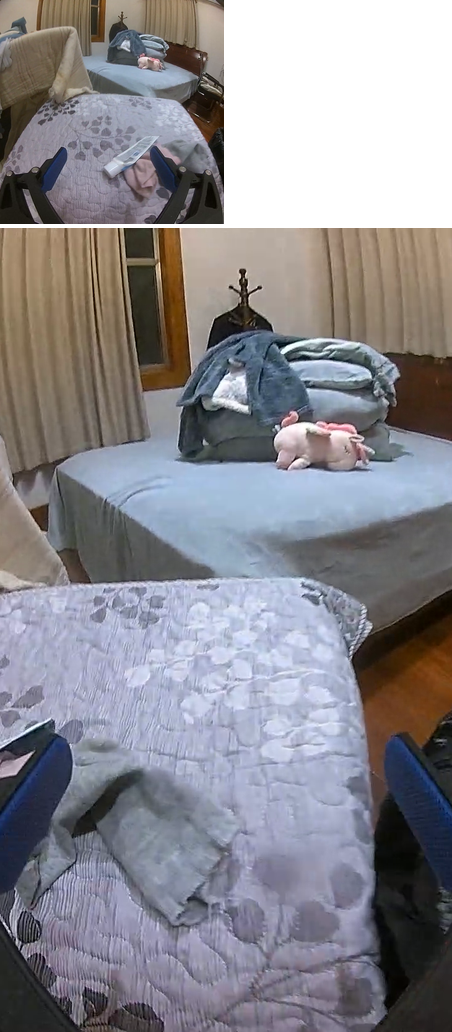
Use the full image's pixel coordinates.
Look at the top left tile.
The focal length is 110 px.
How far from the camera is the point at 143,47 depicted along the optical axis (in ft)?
3.79

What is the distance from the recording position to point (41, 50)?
28.9 centimetres

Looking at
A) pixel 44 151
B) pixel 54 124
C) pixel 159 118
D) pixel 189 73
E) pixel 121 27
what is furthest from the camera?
pixel 121 27

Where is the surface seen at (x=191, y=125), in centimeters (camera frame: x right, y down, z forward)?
(28.0, 4.2, 29.0)

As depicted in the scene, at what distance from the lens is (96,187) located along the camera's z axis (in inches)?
5.87

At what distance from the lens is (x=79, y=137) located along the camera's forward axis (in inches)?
9.53

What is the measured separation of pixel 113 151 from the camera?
0.22m

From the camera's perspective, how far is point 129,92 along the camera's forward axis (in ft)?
2.17

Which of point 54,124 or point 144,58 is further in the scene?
point 144,58

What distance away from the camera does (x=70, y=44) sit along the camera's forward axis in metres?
0.32

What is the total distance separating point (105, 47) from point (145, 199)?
299.3cm

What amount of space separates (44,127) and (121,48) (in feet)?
4.29

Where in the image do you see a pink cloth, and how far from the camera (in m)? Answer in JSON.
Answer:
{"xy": [141, 177], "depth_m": 0.142}

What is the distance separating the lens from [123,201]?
130 mm

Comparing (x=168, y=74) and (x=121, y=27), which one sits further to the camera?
(x=121, y=27)

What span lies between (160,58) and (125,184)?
4.869 ft

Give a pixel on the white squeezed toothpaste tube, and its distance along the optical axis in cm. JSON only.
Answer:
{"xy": [129, 157], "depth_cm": 18.7}

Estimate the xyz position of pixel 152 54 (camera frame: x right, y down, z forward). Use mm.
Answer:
(539, -762, 1164)

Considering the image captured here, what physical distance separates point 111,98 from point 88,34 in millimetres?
2384

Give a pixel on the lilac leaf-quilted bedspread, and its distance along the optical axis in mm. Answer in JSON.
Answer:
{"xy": [91, 123], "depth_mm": 283}
